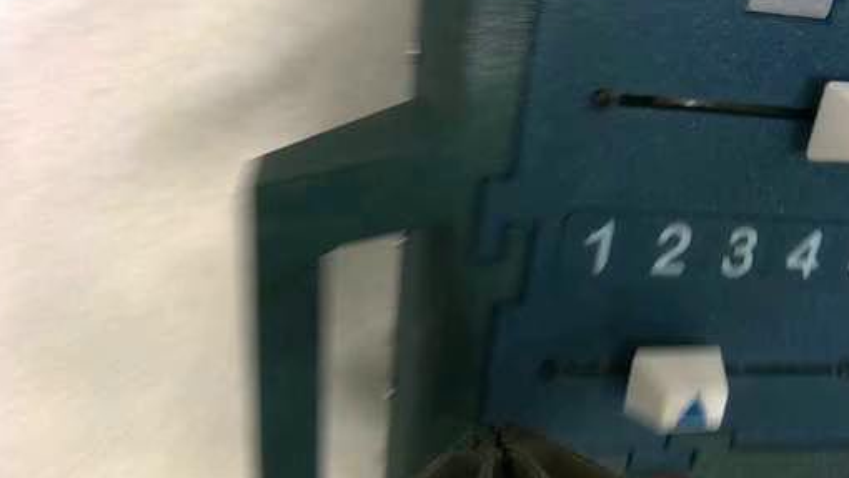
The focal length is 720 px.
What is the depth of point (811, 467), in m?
0.179
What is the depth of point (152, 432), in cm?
24.7
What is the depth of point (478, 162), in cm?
12.8
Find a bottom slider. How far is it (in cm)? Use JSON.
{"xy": [676, 387], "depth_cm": 14.0}
